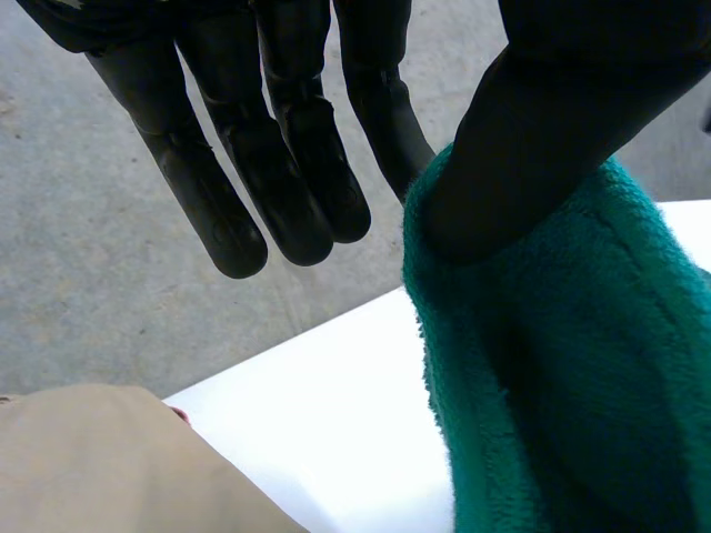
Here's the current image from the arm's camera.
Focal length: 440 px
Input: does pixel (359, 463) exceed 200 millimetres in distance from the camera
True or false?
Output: true
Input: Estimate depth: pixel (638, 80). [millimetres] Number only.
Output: 60
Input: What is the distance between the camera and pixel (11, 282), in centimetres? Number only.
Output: 51.5
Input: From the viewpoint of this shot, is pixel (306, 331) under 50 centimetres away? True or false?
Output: false
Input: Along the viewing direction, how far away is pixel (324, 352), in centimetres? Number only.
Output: 59.8
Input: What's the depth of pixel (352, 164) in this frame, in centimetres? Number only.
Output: 71.6
